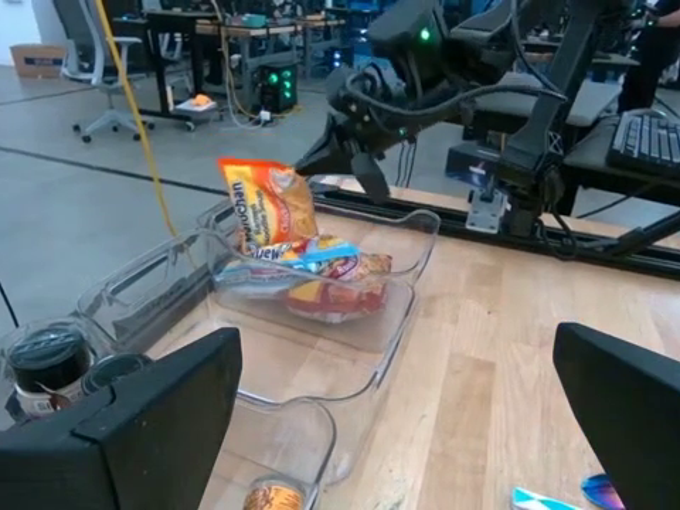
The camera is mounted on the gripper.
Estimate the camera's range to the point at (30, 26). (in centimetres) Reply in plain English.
In camera coordinates, the point at (30, 26) has a depth of 532.2 cm.
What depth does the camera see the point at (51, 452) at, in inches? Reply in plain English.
The point at (51, 452) sits 2.1 in from the camera.
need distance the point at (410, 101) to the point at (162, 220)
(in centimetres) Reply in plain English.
The point at (410, 101) and the point at (162, 220) are 239.2 cm apart.
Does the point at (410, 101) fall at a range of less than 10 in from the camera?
no
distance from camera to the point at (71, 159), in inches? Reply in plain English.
The point at (71, 159) has a depth from the camera of 134.4 in.
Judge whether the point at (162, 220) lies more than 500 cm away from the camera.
no
